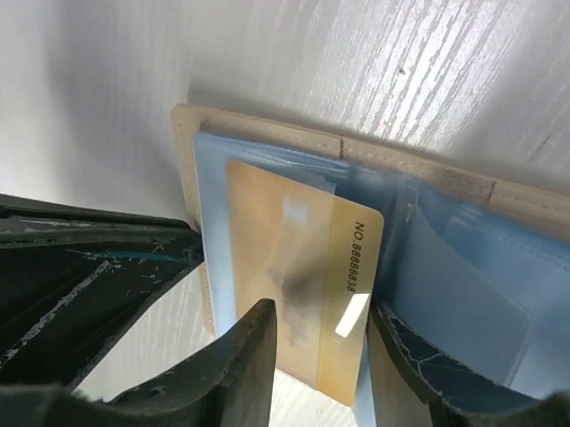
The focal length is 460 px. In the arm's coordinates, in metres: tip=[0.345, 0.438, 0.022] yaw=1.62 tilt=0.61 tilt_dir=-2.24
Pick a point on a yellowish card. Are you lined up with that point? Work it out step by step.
Yellowish card: pixel (304, 233)
Where the gripper would land if lowered straight down: (322, 304)
Gap right in the image ≈ -0.005 m
Gap up in the image ≈ 0.025 m
Image right, in the arm's axes = (cos(yaw), sin(yaw)) = (cos(1.62), sin(1.62)) = (-0.049, 0.999)
Image up, in the arm's axes = (-sin(yaw), cos(yaw)) = (-0.999, -0.049)
Move = gap right × image right + gap up × image up = -0.005 × (-0.049, 0.999) + 0.025 × (-0.999, -0.049) = (-0.025, -0.006) m
Target = tip + move = (0.345, 0.438) + (-0.025, -0.006) = (0.320, 0.432) m
Distance to move = √((-0.025)² + (-0.006)²) = 0.026 m
Lined up (within 0.02 m)? 0.026 ≥ 0.02, so no
